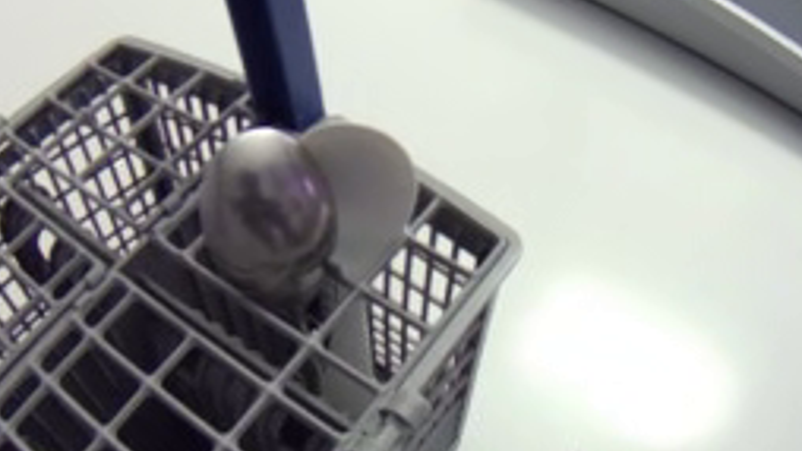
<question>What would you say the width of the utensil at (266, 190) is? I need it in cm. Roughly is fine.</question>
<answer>Approx. 3 centimeters</answer>
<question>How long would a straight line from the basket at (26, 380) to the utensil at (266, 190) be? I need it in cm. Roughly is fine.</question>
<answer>Approx. 7 centimeters</answer>
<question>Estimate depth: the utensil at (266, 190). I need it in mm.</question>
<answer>Approx. 133 millimeters</answer>
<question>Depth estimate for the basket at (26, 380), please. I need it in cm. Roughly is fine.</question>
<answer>Approx. 14 centimeters</answer>
